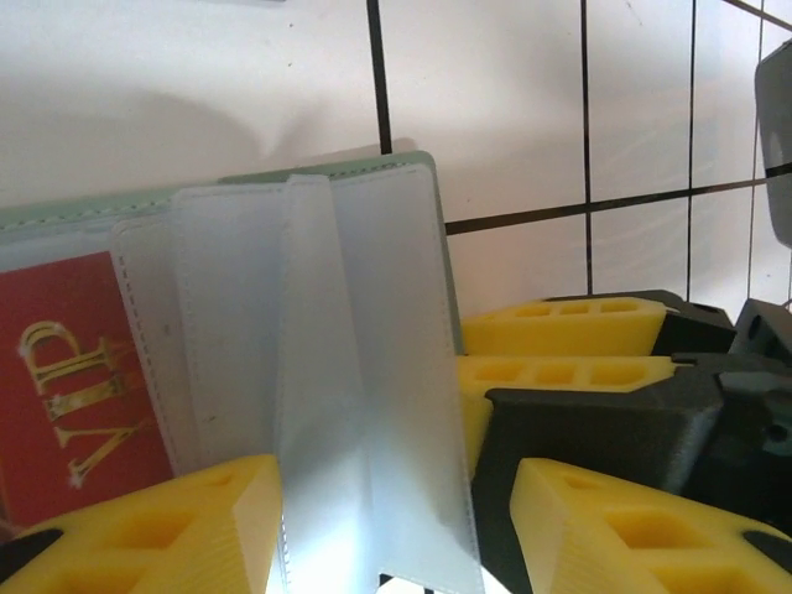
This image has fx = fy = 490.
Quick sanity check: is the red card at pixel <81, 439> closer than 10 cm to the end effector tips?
Yep
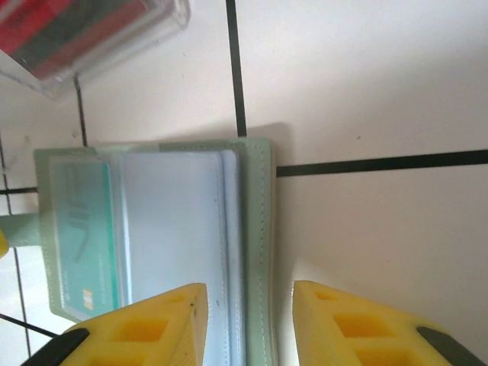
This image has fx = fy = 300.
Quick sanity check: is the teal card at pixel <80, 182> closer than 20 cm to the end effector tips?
Yep
